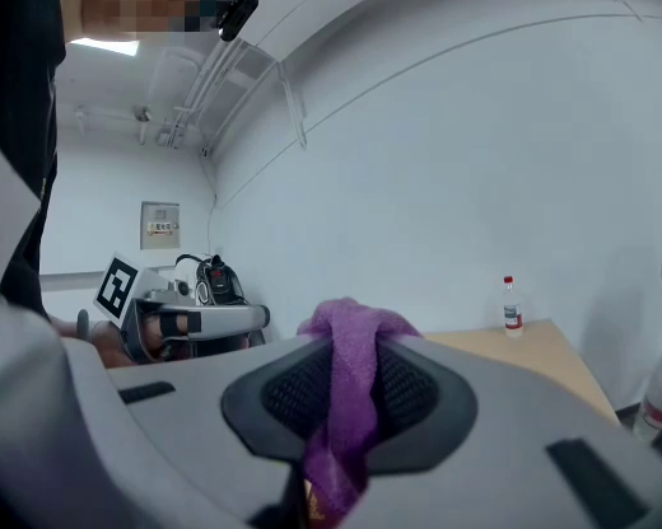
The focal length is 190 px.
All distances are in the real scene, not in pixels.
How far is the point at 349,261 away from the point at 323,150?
0.750 m

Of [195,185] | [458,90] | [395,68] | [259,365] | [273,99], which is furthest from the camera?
[195,185]

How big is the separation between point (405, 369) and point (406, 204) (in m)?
0.901

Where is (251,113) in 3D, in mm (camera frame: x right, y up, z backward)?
(-952, 1664, -1713)

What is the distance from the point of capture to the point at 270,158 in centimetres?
151.5

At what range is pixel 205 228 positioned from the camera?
2.364 metres

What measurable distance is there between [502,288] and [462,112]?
818mm

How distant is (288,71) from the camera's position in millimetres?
1259

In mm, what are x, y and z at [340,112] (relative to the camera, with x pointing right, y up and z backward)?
(41, 978, -1008)

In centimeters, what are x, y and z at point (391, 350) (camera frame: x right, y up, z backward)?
(2.8, -4.2, -8.7)

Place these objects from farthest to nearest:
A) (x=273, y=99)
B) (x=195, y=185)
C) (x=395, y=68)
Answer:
(x=195, y=185) > (x=273, y=99) > (x=395, y=68)

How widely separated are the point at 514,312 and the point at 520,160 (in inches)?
24.04

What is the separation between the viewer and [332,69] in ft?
3.262

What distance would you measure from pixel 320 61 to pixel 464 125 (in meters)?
1.333

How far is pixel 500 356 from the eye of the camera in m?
0.467

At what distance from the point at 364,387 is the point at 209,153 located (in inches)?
134.57

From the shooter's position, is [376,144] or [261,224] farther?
[261,224]

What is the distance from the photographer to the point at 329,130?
1.084 metres

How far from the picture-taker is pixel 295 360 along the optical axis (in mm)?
79

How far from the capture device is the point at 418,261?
848 mm

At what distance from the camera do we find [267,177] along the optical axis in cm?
156.1

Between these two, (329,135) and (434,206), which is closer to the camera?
(434,206)

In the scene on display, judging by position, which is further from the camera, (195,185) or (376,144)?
(195,185)
